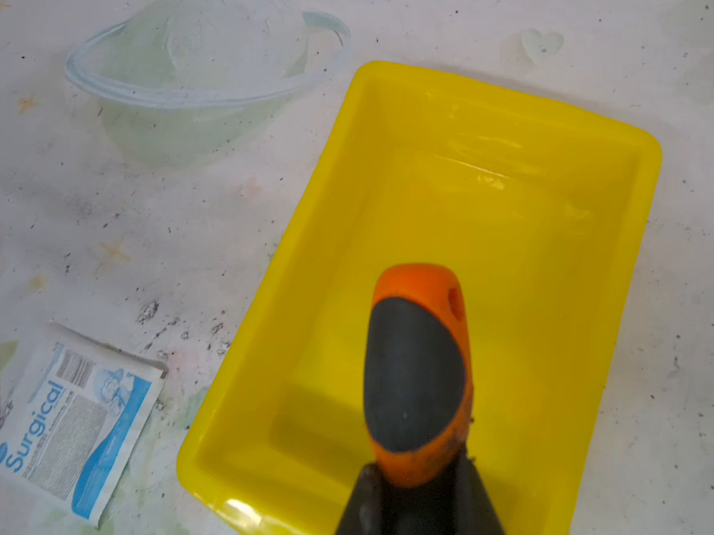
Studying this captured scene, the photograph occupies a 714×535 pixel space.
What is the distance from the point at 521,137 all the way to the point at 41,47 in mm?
433

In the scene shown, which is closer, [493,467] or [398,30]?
[493,467]

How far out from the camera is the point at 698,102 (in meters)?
0.243

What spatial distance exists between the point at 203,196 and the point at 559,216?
0.858 ft

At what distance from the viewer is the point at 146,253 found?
331 millimetres

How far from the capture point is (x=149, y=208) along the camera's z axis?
1.112ft

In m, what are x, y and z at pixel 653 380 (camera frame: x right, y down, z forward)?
(0.177, 0.063, 0.219)

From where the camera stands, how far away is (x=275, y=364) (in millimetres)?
250

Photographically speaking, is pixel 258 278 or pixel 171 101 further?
pixel 171 101

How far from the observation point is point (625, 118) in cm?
25.4

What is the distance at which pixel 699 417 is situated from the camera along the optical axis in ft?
0.685

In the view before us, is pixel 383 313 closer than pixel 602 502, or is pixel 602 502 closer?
pixel 383 313

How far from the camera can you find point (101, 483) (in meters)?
0.297

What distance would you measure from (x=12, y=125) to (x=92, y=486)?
0.292m

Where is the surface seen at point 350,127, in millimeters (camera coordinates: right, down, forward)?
(-2, -76, 235)

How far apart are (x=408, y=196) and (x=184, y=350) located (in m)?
0.184

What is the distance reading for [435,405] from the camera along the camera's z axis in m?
0.079

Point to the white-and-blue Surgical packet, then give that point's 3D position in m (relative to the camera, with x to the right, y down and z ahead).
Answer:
[70,422], at (-0.189, 0.096, 0.312)
